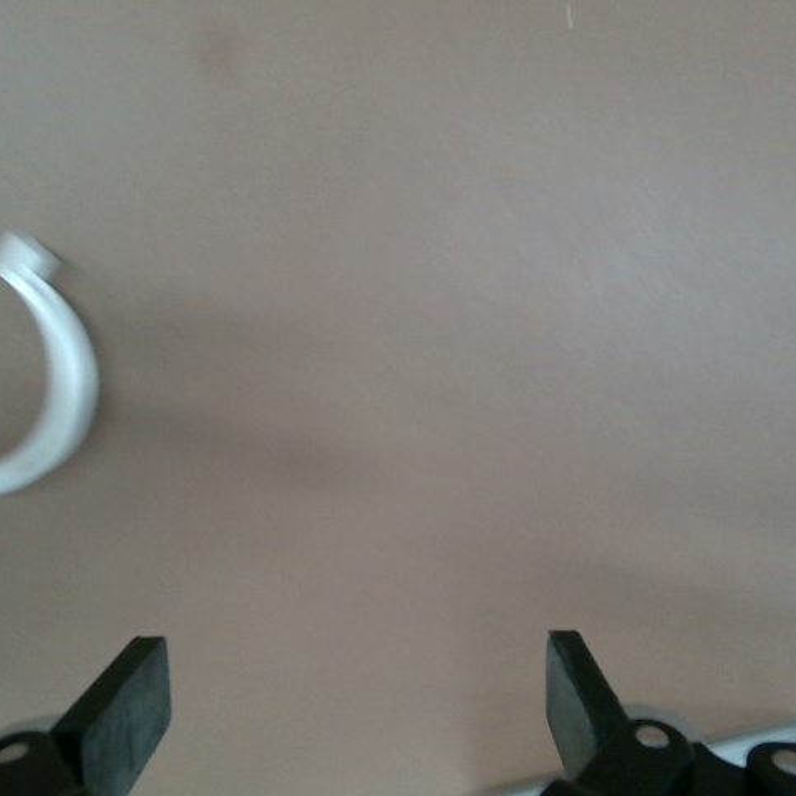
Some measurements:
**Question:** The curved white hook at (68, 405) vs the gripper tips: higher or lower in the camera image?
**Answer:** higher

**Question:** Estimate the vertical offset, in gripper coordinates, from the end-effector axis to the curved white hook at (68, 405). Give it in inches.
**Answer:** 1.6 inches up

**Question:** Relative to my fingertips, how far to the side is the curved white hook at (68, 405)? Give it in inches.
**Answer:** 8.2 inches to the left

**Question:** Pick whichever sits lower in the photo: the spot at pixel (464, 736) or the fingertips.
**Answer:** the spot at pixel (464, 736)

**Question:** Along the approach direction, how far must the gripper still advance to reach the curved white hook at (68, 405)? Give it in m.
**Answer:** 0.259 meters

